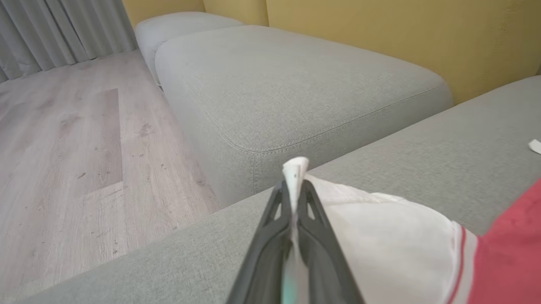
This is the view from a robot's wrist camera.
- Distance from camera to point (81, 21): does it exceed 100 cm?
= Yes.
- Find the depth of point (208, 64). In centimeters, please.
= 73.7
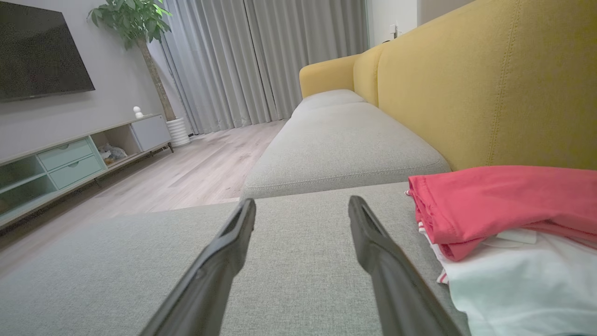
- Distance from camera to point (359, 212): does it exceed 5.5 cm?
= Yes.
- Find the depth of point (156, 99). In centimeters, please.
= 310.2
